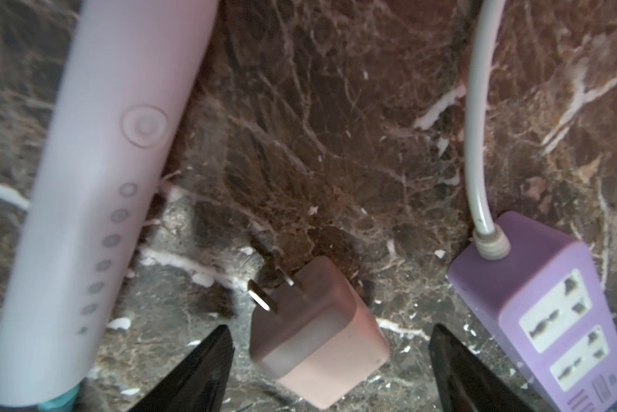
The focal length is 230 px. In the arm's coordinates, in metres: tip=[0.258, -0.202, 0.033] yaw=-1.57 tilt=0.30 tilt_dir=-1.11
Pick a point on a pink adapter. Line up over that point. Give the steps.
Pink adapter: pixel (318, 334)
Spot straight below the gripper: (329, 336)
Gap right in the image ≈ -0.006 m
Gap up in the image ≈ 0.011 m
Image right, in the arm's axes = (cos(yaw), sin(yaw)) = (cos(-1.57), sin(-1.57)) = (0.001, -1.000)
Image up, in the arm's axes = (-sin(yaw), cos(yaw)) = (1.000, 0.001)
Move = gap right · image right + gap up · image up = -0.006 · (0.001, -1.000) + 0.011 · (1.000, 0.001) = (0.011, 0.006) m
Goal = tip + move = (0.258, -0.202) + (0.011, 0.006) = (0.269, -0.196) m
Distance to move = √(0.011² + 0.006²) = 0.013 m
Lined up before the move (within 0.02 m)? 0.013 < 0.02, so yes
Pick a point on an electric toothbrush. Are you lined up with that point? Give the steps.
Electric toothbrush: pixel (91, 182)
Spot straight below the gripper: (329, 336)
Gap right in the image ≈ -0.062 m
Gap up in the image ≈ 0.065 m
Image right, in the arm's axes = (cos(yaw), sin(yaw)) = (cos(-1.57), sin(-1.57)) = (0.001, -1.000)
Image up, in the arm's axes = (-sin(yaw), cos(yaw)) = (1.000, 0.001)
Move = gap right · image right + gap up · image up = -0.062 · (0.001, -1.000) + 0.065 · (1.000, 0.001) = (0.065, 0.062) m
Goal = tip + move = (0.258, -0.202) + (0.065, 0.062) = (0.323, -0.140) m
Distance to move = √(0.065² + 0.062²) = 0.090 m
Lined up (within 0.02 m)? 0.090 ≥ 0.02, so no
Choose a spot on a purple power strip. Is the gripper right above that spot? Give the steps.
Purple power strip: pixel (543, 308)
Spot straight below the gripper: (329, 336)
Gap right in the image ≈ 0.095 m
Gap up in the image ≈ 0.003 m
Image right, in the arm's axes = (cos(yaw), sin(yaw)) = (cos(-1.57), sin(-1.57)) = (0.001, -1.000)
Image up, in the arm's axes = (-sin(yaw), cos(yaw)) = (1.000, 0.001)
Move = gap right · image right + gap up · image up = 0.095 · (0.001, -1.000) + 0.003 · (1.000, 0.001) = (0.003, -0.095) m
Goal = tip + move = (0.258, -0.202) + (0.003, -0.095) = (0.261, -0.297) m
Distance to move = √(0.003² + (-0.095)²) = 0.095 m
Lined up (within 0.02 m)? 0.095 ≥ 0.02, so no
